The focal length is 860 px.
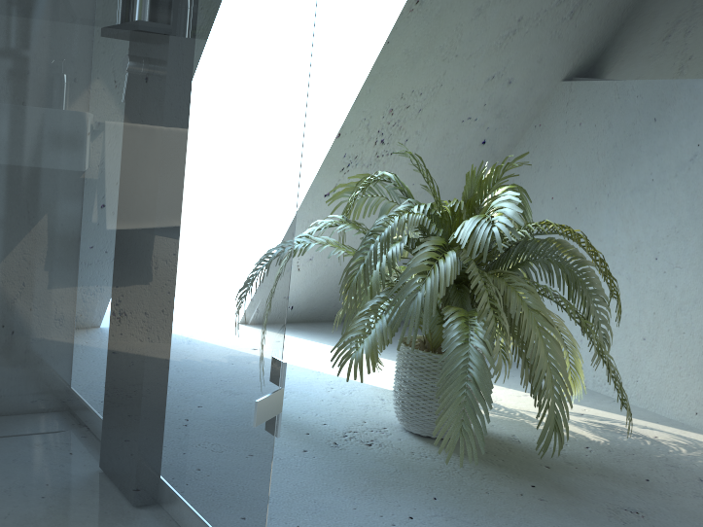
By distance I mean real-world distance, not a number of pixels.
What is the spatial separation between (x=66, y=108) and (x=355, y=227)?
178 centimetres

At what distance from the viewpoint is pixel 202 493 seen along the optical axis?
4.29ft

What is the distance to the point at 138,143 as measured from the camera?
1022 millimetres

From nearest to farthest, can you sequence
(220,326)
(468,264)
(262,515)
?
1. (220,326)
2. (262,515)
3. (468,264)

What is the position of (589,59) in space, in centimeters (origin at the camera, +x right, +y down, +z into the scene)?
(99, -85, 363)

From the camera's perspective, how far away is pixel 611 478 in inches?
98.5

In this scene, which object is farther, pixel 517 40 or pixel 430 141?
pixel 430 141

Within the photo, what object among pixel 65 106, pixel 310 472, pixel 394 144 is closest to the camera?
pixel 65 106

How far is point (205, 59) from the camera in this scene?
1.14 metres

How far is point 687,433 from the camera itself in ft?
10.0

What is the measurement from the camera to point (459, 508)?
2163 mm

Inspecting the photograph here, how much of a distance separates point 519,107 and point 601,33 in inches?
16.9

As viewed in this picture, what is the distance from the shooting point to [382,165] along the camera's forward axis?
3.60m

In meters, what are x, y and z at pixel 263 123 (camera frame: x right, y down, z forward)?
(-0.14, -0.22, 1.32)

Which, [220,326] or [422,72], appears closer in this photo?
[220,326]

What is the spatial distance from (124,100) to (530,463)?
1915 mm

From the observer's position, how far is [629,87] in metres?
3.38

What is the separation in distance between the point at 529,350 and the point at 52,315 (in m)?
1.62

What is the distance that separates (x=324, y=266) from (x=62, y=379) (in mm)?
3019

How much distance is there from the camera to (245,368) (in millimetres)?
1384

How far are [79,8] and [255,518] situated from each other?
951 mm

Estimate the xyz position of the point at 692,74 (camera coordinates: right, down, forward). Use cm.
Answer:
(128, -71, 329)

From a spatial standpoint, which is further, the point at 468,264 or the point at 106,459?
the point at 468,264
